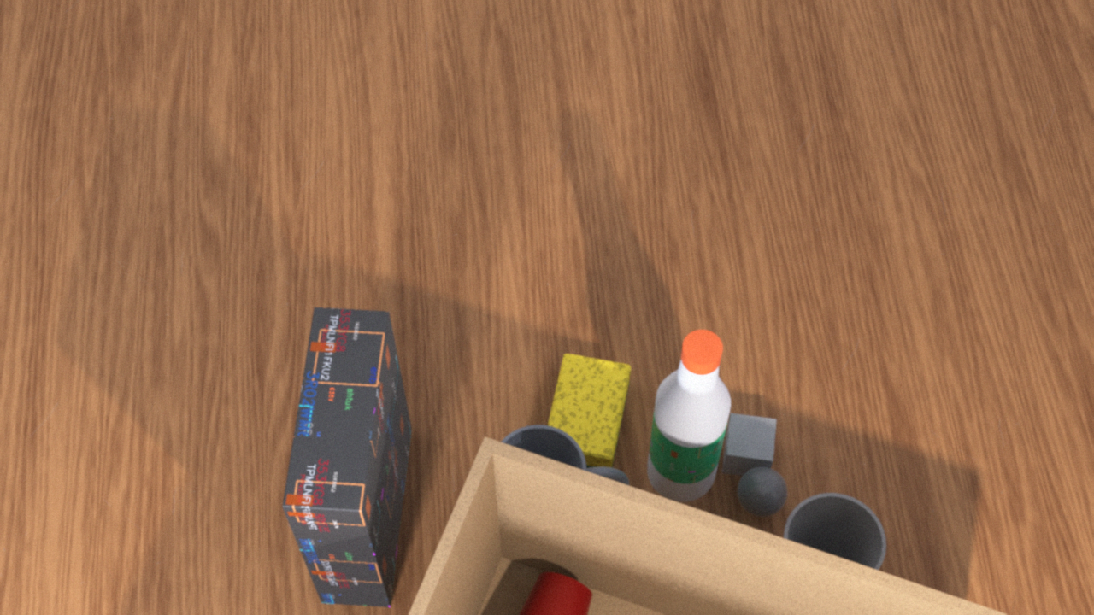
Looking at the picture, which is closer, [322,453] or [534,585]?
[322,453]

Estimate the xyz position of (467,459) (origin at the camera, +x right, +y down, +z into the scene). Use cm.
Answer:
(-7.1, 13.5, 137.4)

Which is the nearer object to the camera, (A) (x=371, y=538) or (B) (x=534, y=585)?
(A) (x=371, y=538)

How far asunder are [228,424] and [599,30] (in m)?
0.561

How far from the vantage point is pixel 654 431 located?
4.202ft

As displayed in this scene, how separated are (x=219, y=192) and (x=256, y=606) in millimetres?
423

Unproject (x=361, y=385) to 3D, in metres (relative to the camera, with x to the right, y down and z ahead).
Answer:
(-0.140, 0.059, 1.169)

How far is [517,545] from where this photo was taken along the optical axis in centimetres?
128.7

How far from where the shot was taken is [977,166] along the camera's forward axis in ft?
4.998

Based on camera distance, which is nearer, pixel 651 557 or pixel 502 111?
pixel 651 557

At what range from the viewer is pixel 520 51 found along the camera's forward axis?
5.238ft

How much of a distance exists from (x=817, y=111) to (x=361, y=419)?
2.092 feet

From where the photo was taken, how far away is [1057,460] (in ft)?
4.495

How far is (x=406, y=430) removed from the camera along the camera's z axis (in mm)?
1351

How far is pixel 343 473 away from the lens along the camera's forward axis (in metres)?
1.134

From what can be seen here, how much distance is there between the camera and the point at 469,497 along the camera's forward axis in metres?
1.120

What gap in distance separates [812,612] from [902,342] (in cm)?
34.5
